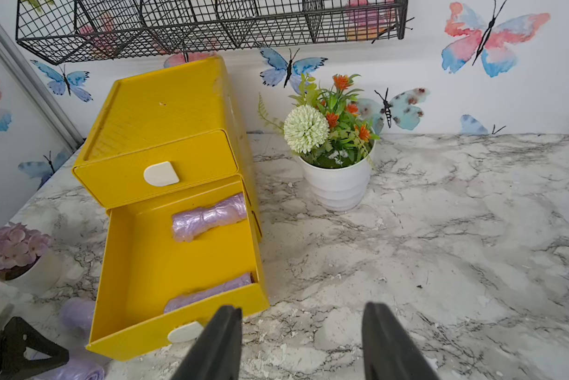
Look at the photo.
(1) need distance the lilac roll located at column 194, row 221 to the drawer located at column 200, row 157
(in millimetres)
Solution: 90
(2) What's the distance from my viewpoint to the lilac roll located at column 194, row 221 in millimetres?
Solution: 425
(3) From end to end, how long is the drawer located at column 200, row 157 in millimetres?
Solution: 183
